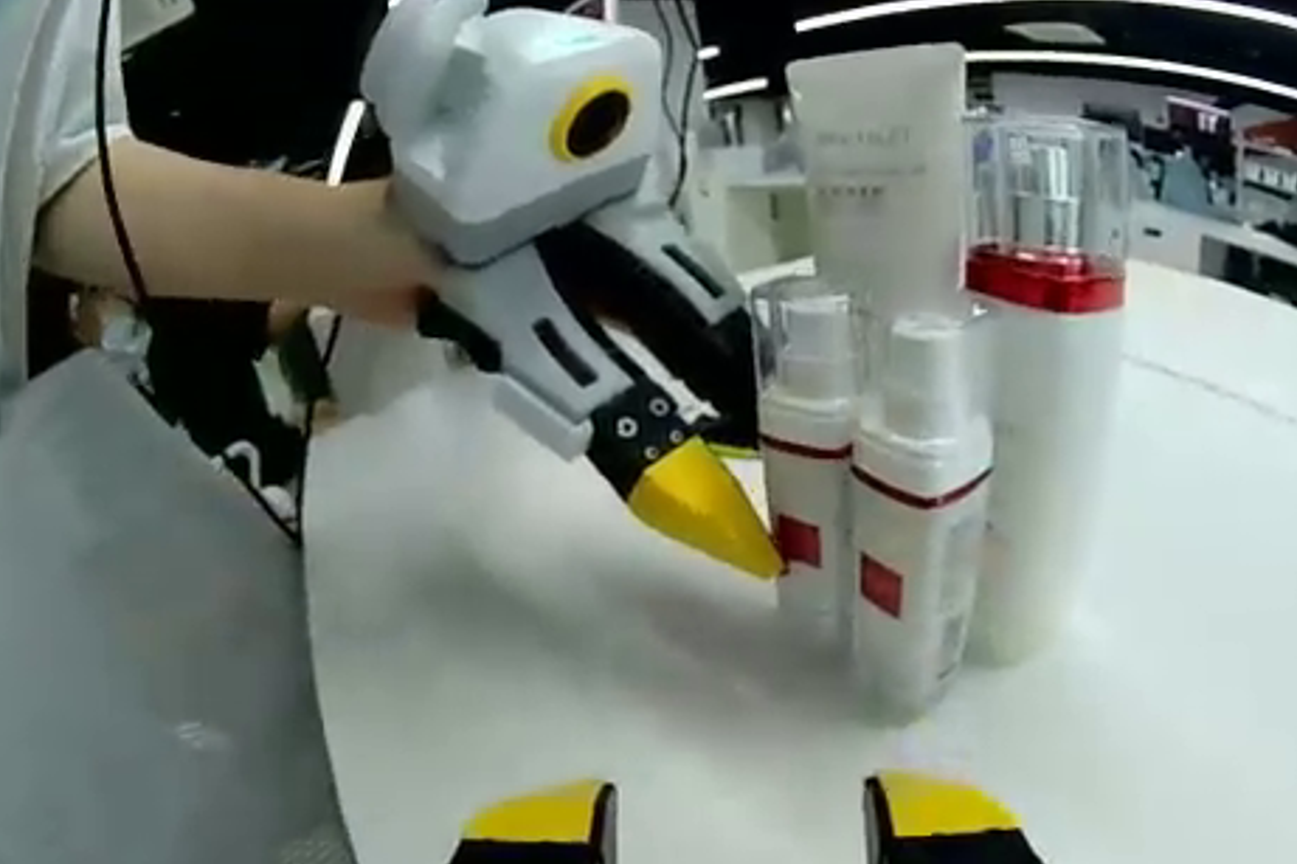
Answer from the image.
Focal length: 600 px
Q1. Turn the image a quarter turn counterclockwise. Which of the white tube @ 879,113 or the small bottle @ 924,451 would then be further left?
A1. the white tube

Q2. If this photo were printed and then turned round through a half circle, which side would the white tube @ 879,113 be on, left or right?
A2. left

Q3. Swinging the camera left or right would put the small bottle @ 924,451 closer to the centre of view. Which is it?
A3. right

